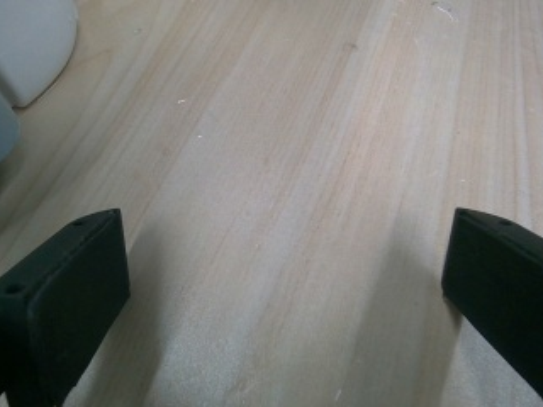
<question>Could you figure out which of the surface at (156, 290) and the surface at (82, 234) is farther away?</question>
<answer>The surface at (156, 290).</answer>
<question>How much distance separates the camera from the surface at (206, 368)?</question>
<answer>0.088 m.</answer>
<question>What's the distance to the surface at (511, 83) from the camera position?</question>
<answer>0.140 m.</answer>
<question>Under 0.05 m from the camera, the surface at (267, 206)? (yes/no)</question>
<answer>No.</answer>
